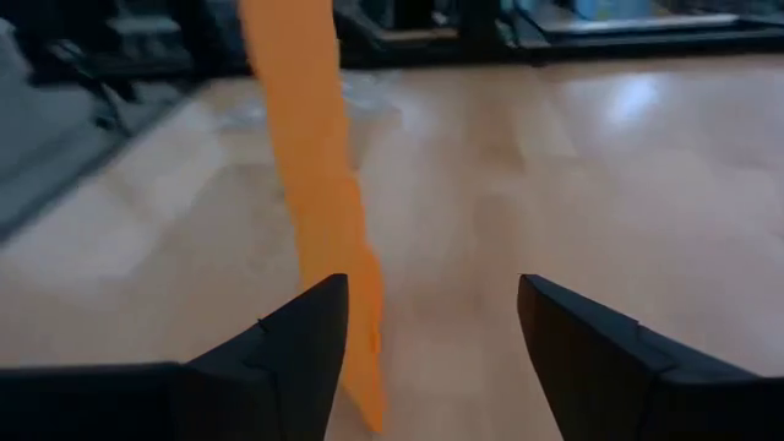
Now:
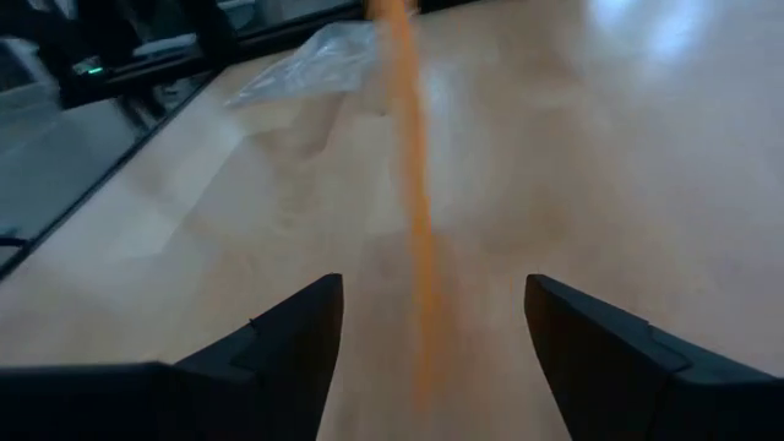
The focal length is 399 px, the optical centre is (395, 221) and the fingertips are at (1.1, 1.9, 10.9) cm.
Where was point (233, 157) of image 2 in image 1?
[215, 182]
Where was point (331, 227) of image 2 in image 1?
[295, 276]
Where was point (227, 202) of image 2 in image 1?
[204, 231]
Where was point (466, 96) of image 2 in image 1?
[425, 165]
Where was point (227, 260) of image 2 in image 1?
[201, 289]
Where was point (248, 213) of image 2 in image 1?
[222, 247]
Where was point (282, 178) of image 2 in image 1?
[257, 218]
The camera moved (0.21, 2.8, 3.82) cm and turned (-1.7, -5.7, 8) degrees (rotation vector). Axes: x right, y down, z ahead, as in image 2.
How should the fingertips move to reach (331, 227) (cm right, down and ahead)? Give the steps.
Match in image 1: (295, 276)
Lens distortion: small
Corrected for the turn = (295, 276) rotated by (1.7, 5.7, -8) degrees = (344, 273)
Disparity in y = 273 − 227 = 46 px
Pixels from centre = 273 − 221 = 52 px
Depth = (focal length × move down − pixels from centre × move ahead) ÷ disparity = (399 × 2.8 − 52 × 3.82) ÷ 46 = (1117.2 − 198.64) ÷ 46 = 918.56 ÷ 46 = 20.0 cm
Right of the camera = (x − centre x) × depth ÷ focal length = (331 − 395) × 20.0 ÷ 399 = -3.2 cm
Down from the camera = (y − centre y) × depth ÷ focal length = (227 − 221) × 20.0 ÷ 399 = 0.3 cm
From the fingertips = (right, down, depth) − fingertips = (-3.2, 0.3, 20.0) − (1.1, 1.9, 10.9) = (-4.3, -1.6, 9.1) cm
Between the fingers? no
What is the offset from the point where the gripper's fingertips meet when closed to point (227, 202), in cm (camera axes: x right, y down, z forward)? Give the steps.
Match in image 1: (204, 231)
Lens distortion: small
Corrected for the turn = (204, 231) rotated by (1.7, 5.7, -8) degrees = (253, 242)
Disparity in y = 242 − 202 = 40 px
Pixels from centre = 242 − 221 = 21 px
Depth = (focal length × move down − pixels from centre × move ahead) ÷ disparity = (399 × 2.8 − 21 × 3.82) ÷ 40 = (1117.2 − 80.22) ÷ 40 = 1036.98 ÷ 40 = 25.9 cm
Right of the camera = (x − centre x) × depth ÷ focal length = (227 − 395) × 25.9 ÷ 399 = -10.9 cm
Down from the camera = (y − centre y) × depth ÷ focal length = (202 − 221) × 25.9 ÷ 399 = -1.2 cm
From the fingertips = (right, down, depth) − fingertips = (-10.9, -1.2, 25.9) − (1.1, 1.9, 10.9) = (-12.0, -3.1, 15.0) cm
Between the fingers? no
